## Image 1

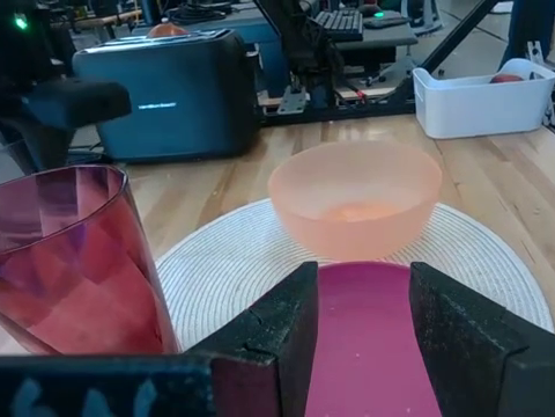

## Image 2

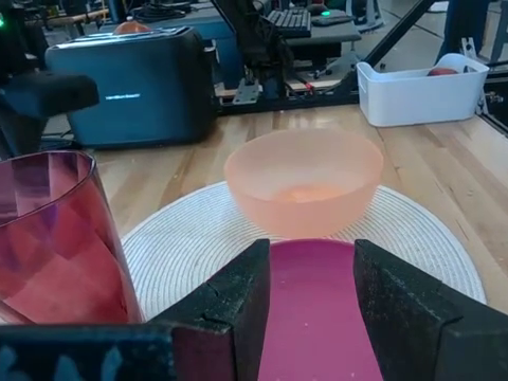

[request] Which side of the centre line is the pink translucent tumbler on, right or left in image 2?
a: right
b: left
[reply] b
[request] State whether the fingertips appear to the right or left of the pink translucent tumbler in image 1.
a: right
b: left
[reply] a
